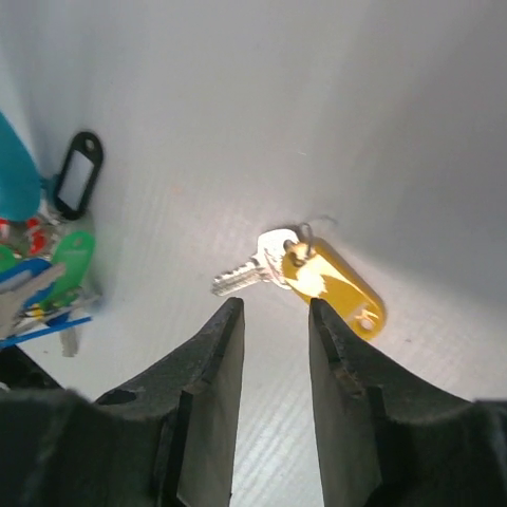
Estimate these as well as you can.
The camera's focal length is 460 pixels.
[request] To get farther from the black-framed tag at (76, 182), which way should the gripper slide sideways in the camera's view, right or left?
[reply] Right.
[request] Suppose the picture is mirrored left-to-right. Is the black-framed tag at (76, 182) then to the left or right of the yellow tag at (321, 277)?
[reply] Right.
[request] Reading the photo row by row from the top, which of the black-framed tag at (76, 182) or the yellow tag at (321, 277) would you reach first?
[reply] The black-framed tag.
